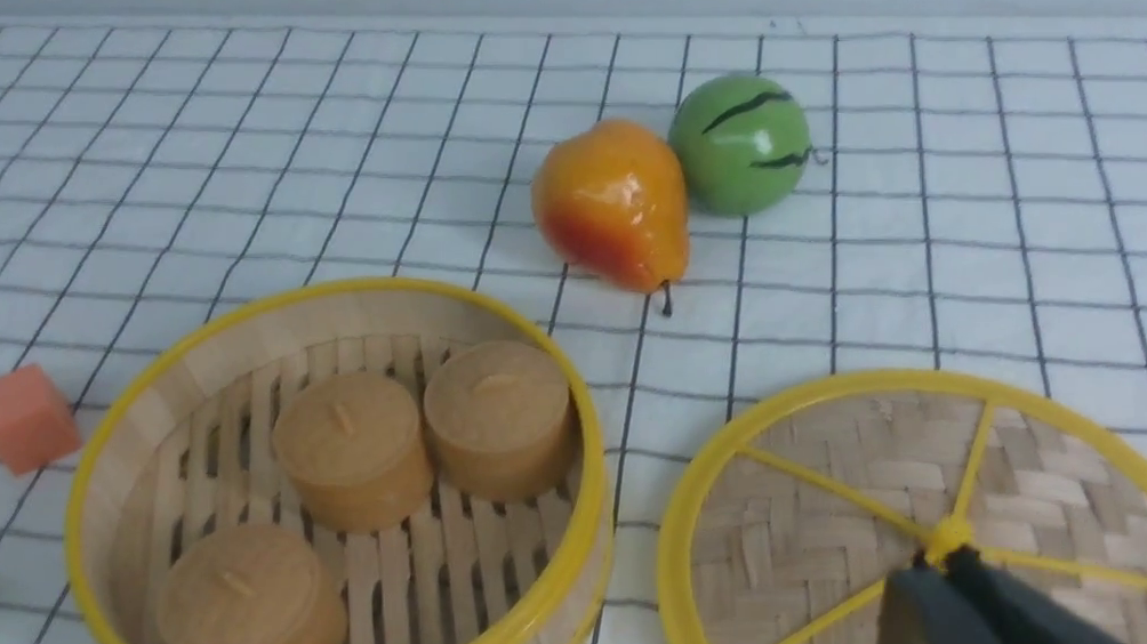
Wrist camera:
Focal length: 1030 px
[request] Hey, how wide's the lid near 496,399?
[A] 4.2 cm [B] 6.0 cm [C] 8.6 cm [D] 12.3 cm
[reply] B
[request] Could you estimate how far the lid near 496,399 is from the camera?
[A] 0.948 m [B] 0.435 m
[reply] B
